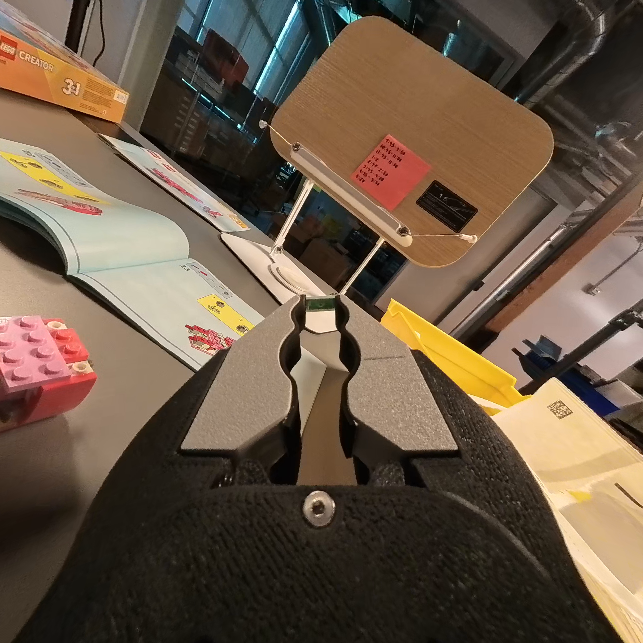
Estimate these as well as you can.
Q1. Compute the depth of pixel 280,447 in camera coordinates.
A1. 72 millimetres.

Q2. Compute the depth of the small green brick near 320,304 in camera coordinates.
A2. 137 millimetres.

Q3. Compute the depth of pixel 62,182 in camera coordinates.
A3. 261 millimetres.

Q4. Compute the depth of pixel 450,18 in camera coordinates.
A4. 2573 millimetres.

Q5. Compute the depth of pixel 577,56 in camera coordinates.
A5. 1933 millimetres.

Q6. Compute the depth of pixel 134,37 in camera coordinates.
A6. 2377 millimetres.

